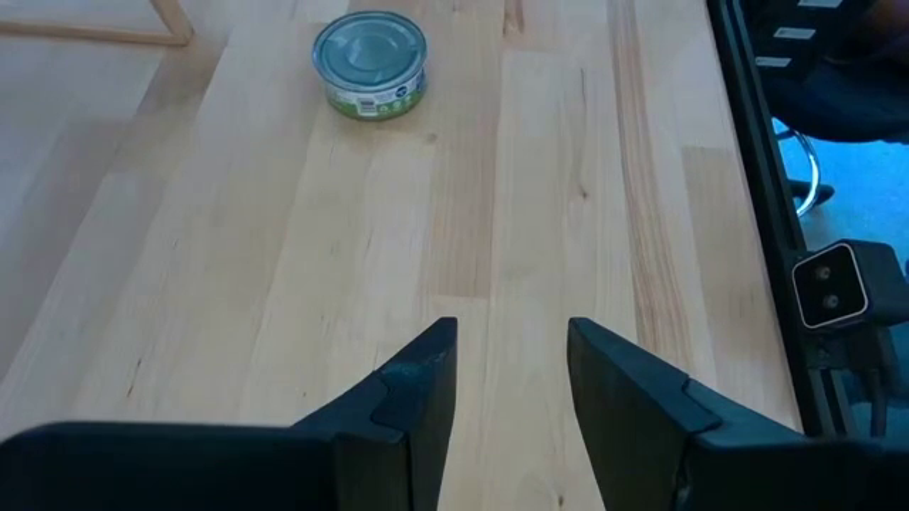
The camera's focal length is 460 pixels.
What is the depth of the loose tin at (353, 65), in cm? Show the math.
Physical size ≈ 7.9 cm
Opposite edges: (314, 65), (423, 65)
Apparent size = 423 − 314 = 109 px
Depth = focal length × physical size / apparent size = 460 × 7.9 / 109 = 33.3 cm
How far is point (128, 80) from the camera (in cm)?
36.3
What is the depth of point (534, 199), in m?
0.326
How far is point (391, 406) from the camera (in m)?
0.064
